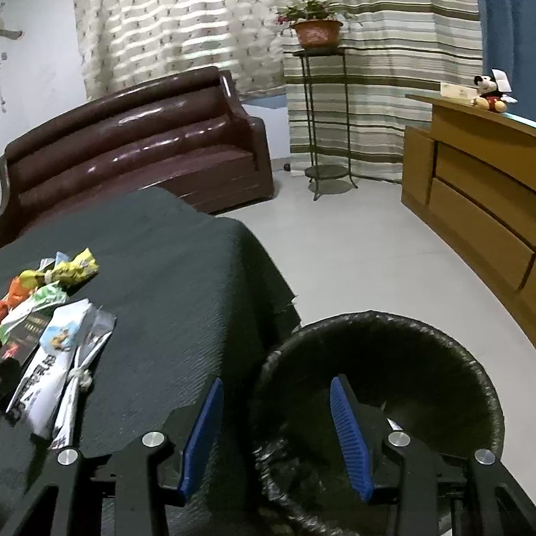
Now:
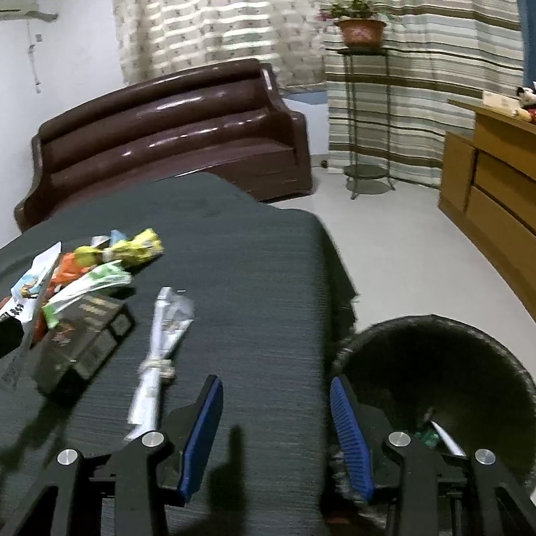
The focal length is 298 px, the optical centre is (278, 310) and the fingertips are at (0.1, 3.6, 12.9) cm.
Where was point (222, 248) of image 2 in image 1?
[149, 263]
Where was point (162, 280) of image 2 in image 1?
[95, 297]
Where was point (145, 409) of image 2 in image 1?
[65, 414]
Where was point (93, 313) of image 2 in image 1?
[34, 332]
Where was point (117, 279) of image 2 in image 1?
[55, 299]
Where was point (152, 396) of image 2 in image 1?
[70, 403]
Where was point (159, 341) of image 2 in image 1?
[80, 353]
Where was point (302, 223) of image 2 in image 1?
[228, 232]
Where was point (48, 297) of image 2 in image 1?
[1, 319]
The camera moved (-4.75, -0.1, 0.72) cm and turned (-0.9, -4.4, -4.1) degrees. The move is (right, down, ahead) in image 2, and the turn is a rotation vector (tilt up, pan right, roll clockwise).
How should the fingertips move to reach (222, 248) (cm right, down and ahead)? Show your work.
Same point in image 1: (149, 263)
Lens distortion: too large to triangulate
Estimated depth ≈ 25.6 cm
Right of the camera ≈ -5.0 cm
Down from the camera ≈ -5.4 cm
From the fingertips = (right, down, depth) - fingertips = (-5.0, -5.4, 25.6) - (0.1, 3.6, 12.9) = (-5.1, -9.0, 12.7) cm
If I closed now, would that point be between the fingertips? no
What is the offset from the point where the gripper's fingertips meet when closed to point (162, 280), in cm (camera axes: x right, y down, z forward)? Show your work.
Same point in image 1: (95, 297)
Lens distortion: too large to triangulate
Estimated depth ≈ 23.4 cm
Right of the camera ≈ -9.7 cm
Down from the camera ≈ -2.5 cm
From the fingertips = (right, down, depth) - fingertips = (-9.7, -2.5, 23.4) - (0.1, 3.6, 12.9) = (-9.8, -6.1, 10.5) cm
If I closed now, would that point be between the fingertips? no
